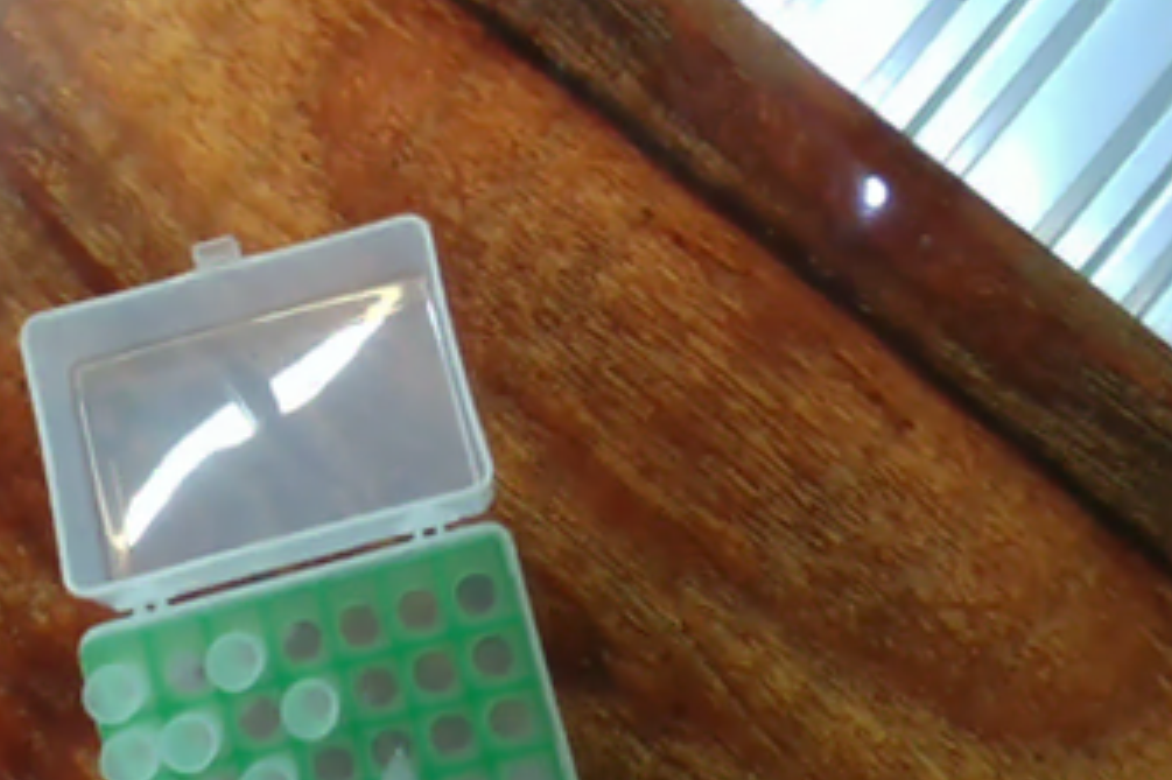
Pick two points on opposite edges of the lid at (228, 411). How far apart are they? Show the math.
Real span ~ 12.6 cm
Endpoints: (47, 459), (457, 351)
Apparent span = sqrt((457 - 47)**2 + (459 - 351)**2) = 424 px
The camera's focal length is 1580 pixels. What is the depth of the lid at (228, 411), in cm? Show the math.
Distance = focal length * real span / apparent span = 1580 * 12.6 / 424 = 47.0 cm
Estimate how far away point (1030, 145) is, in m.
0.564
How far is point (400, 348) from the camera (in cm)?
48.2
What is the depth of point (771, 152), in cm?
56.6
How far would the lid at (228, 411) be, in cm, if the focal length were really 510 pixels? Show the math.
Distance = focal length * real span / apparent span = 510 * 12.6 / 424 = 15.2 cm
